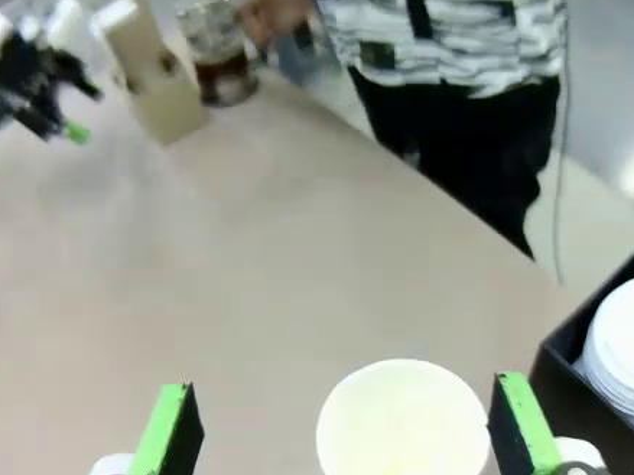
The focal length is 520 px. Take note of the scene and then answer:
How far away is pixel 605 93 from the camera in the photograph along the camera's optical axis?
6.756ft

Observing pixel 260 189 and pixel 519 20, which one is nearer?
pixel 519 20

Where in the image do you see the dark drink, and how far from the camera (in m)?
(227, 75), 0.780 m

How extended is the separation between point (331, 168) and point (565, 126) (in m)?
1.655

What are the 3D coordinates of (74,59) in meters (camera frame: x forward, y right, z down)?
(0.661, -0.341, -0.253)

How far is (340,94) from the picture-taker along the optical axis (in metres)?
2.454

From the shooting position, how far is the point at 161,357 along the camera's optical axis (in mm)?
507

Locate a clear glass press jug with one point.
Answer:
[215,42]

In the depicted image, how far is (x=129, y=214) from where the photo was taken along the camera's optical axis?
2.196 feet

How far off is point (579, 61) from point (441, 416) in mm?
2516

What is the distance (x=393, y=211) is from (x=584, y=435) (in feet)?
1.132

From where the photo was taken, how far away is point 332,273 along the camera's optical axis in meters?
0.545

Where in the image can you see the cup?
[402, 449]

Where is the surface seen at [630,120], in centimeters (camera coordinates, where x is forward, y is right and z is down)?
(190.8, 131.8, -50.3)

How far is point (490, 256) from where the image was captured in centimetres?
52.4

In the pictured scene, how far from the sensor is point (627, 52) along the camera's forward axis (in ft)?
7.489

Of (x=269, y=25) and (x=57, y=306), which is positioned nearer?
(x=57, y=306)

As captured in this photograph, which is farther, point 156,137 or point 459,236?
point 156,137

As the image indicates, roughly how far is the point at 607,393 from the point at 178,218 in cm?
52.1

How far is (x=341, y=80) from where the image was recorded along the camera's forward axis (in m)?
2.549
